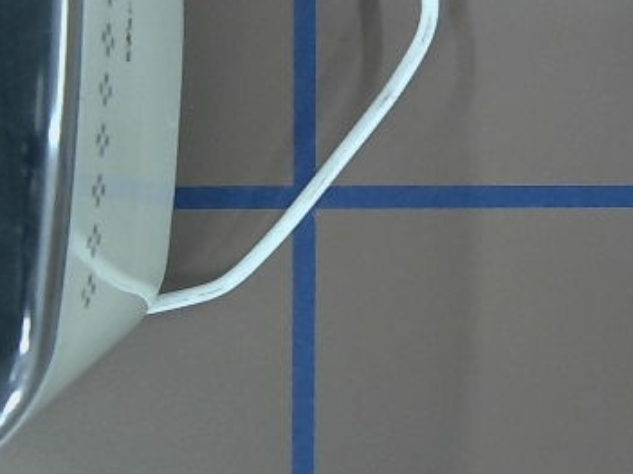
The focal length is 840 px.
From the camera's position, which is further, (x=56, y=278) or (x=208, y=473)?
(x=208, y=473)

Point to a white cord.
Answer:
(426, 0)

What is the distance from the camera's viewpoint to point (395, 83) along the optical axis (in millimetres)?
365

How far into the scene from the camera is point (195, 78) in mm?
365

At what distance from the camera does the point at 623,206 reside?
1.224 ft

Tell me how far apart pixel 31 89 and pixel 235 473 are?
24.4cm

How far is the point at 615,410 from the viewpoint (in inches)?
14.97

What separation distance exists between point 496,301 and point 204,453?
0.146 m

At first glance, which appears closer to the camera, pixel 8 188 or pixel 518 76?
pixel 8 188

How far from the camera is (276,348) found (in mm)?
377

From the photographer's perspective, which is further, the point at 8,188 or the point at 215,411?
the point at 215,411

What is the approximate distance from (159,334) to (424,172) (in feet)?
0.450

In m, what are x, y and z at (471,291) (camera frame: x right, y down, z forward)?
(0.069, 0.024, 0.376)

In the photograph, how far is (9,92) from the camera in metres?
0.180

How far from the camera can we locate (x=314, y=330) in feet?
1.236

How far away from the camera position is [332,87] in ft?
1.200

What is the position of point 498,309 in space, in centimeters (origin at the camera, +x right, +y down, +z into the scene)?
(8.2, 3.2, 37.6)

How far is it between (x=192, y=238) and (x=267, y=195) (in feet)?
0.125
